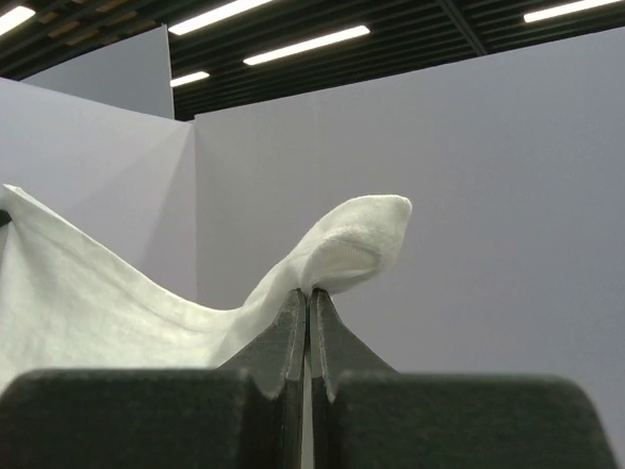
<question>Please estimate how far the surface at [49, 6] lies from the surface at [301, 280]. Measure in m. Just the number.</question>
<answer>3.543</answer>
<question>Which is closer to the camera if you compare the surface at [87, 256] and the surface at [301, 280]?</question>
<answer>surface at [301, 280]</answer>
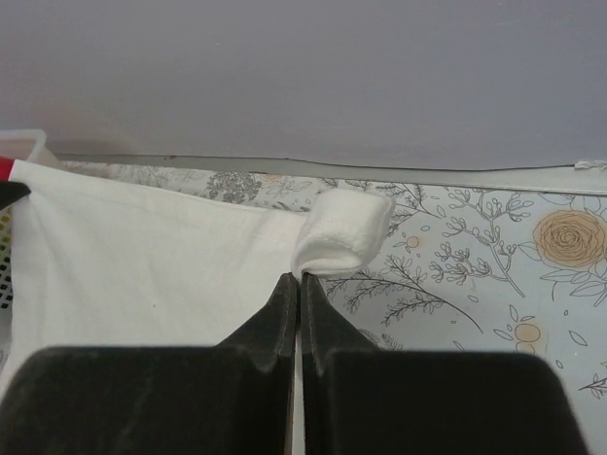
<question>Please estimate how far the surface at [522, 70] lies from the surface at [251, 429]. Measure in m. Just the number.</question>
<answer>0.245</answer>
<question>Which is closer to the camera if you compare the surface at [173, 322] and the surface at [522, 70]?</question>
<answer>surface at [522, 70]</answer>
